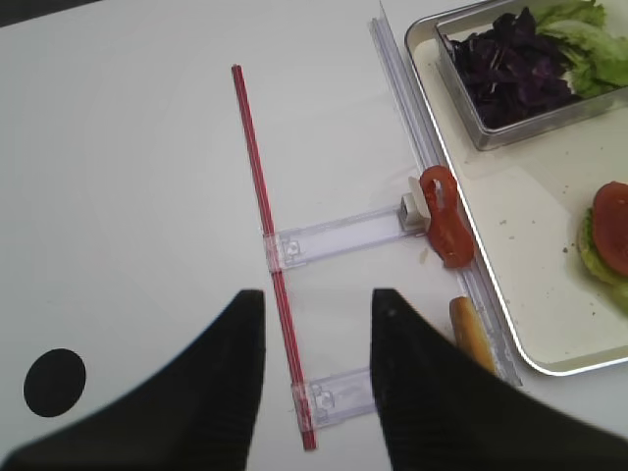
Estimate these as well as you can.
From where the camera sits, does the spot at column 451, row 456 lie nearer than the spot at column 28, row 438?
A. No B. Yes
B
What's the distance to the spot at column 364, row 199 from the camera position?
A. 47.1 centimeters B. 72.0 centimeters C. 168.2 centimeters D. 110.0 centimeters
A
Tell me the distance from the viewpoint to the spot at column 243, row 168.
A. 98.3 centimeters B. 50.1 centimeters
B
